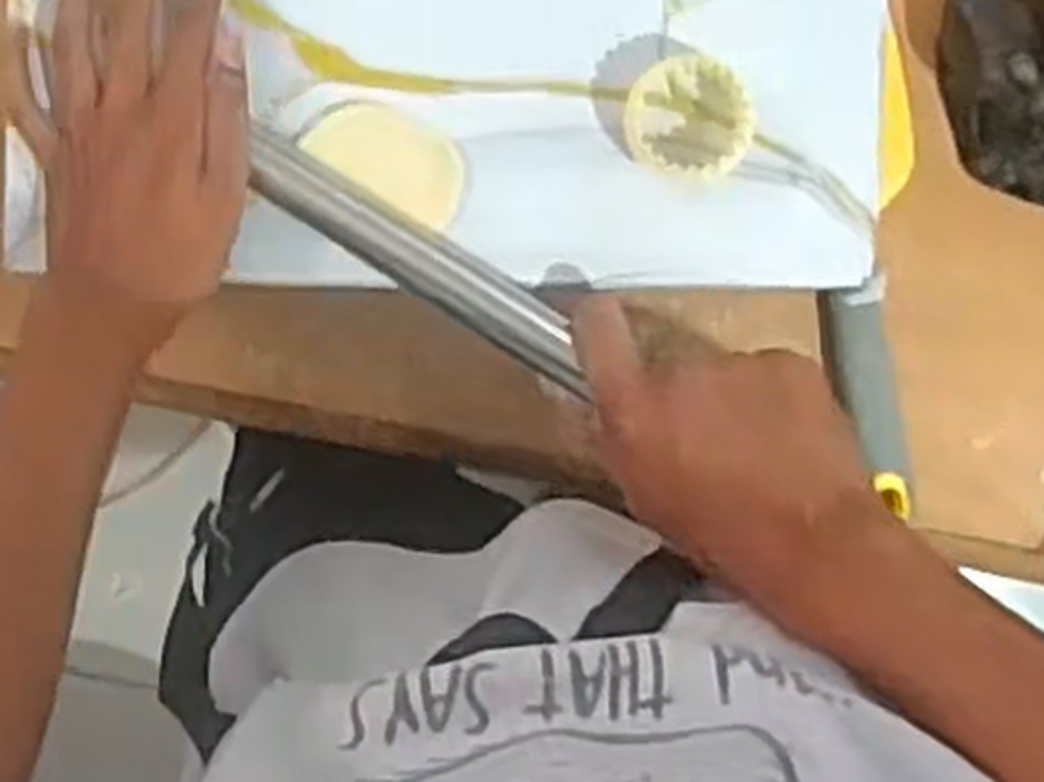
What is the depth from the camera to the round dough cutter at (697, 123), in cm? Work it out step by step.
Opposite edges: (620, 116), (756, 116)
True span across the line of sight: about 5.6 cm
Span in pixels = 756 - 620 = 136 px
Focal length: about 1450 px
Depth = focal length * true span / span in pixels = 1450 * 5.6 / 136 = 59.7 cm
